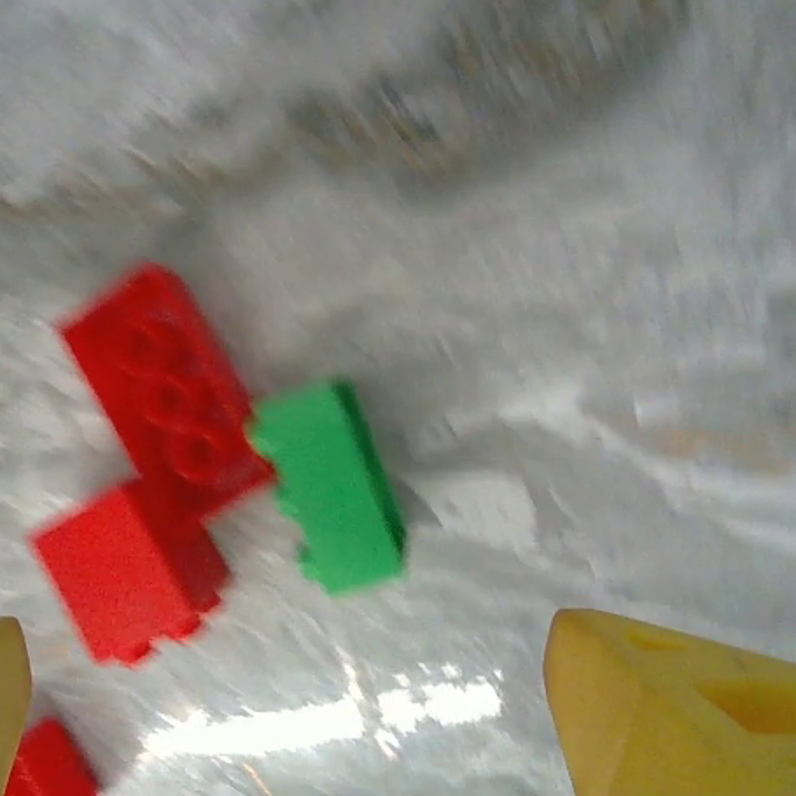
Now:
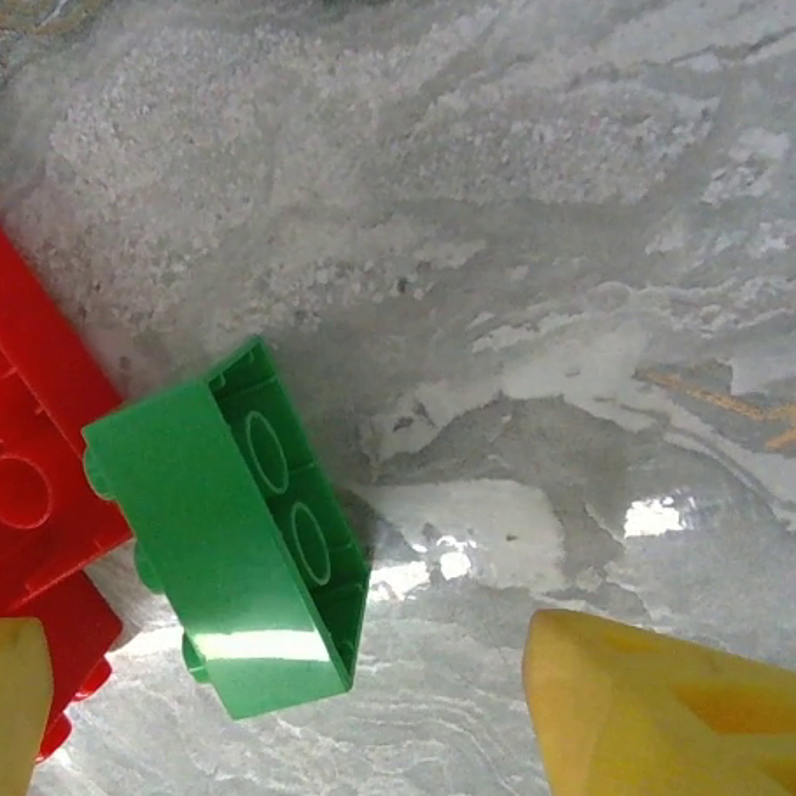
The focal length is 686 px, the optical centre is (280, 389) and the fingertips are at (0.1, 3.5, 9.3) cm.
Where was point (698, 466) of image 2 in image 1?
[620, 468]
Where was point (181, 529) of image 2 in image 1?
[311, 474]
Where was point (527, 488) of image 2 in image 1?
[511, 479]
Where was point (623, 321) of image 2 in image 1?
[575, 375]
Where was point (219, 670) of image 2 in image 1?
[326, 562]
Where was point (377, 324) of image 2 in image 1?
[421, 370]
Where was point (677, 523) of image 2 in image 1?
[609, 506]
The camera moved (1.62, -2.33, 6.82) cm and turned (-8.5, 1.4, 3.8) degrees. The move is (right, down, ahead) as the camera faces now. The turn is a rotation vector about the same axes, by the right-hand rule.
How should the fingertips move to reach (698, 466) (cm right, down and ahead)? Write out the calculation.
Same point in image 1: (620, 468)
Lens distortion: small
Without the rotation = (620, 468) rotated by (8.5, -1.4, -3.8) degrees = (599, 344)
Parallax in y = 344 - 466 = -122 px
Pixels from centre = 344 - 389 = -45 px
Depth = (focal length × move down - pixels from centre × move ahead) / parallax = (686 × (-2.33) - (-45) × 6.82) / (-122) = (-1598.38 - (-306.9)) / (-122) = -1291.48 / (-122) = 10.6 cm
Right of the camera = (x - centre x) × depth / focal length = (698 - 280) × 10.6 / 686 = 6.5 cm
Down from the camera = (y - centre y) × depth / focal length = (466 - 389) × 10.6 / 686 = 1.2 cm
Offset = (right, down, depth) - fingertips = (6.5, 1.2, 10.6) - (0.1, 3.5, 9.3) = (6.4, -2.3, 1.3) cm
Between the fingers? no
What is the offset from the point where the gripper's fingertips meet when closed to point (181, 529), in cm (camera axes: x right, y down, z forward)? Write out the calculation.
Same point in image 1: (311, 474)
Lens distortion: small
Without the rotation = (311, 474) rotated by (8.5, -1.4, -3.8) degrees = (296, 370)
Parallax in y = 370 - 529 = -159 px
Pixels from centre = 370 - 389 = -19 px
Depth = (focal length × move down - pixels from centre × move ahead) / parallax = (686 × (-2.33) - (-19) × 6.82) / (-159) = (-1598.38 - (-129.58)) / (-159) = -1468.8 / (-159) = 9.2 cm
Right of the camera = (x - centre x) × depth / focal length = (181 - 280) × 9.2 / 686 = -1.3 cm
Down from the camera = (y - centre y) × depth / focal length = (529 - 389) × 9.2 / 686 = 1.9 cm
Offset = (right, down, depth) - fingertips = (-1.3, 1.9, 9.2) - (0.1, 3.5, 9.3) = (-1.4, -1.6, -0.1) cm
Between the fingers? maybe
